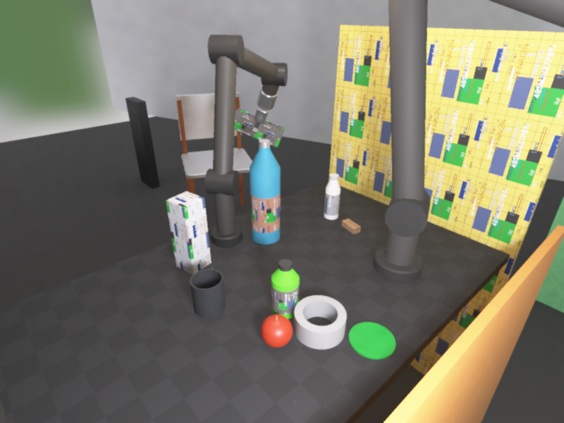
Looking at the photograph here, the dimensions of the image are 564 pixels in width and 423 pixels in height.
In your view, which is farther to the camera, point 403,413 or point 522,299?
point 522,299

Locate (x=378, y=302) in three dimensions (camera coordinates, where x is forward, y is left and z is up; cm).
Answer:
(89.4, -23.7, -22.2)

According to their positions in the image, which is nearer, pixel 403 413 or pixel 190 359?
pixel 403 413

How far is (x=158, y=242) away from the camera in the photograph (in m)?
2.382

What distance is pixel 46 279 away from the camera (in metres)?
2.042

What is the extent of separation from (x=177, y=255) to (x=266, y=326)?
366mm

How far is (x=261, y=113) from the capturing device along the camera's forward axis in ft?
4.390

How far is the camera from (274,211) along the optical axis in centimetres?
107.1

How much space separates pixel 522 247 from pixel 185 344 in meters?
2.370

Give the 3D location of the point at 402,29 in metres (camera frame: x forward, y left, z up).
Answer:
(0.727, -0.241, 0.363)

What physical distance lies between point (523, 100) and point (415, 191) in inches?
15.99

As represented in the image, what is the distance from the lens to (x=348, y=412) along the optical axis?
64.6 centimetres

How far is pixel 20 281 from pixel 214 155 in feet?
5.611

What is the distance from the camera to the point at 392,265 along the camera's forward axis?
96.7 cm

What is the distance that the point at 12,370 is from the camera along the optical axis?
0.717 metres

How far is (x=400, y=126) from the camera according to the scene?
31.96 inches

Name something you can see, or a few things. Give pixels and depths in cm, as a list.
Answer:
- box (189, 231): 92.1 cm
- bottle (285, 290): 80.1 cm
- coaster (371, 340): 78.3 cm

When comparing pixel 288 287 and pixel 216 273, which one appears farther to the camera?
pixel 216 273
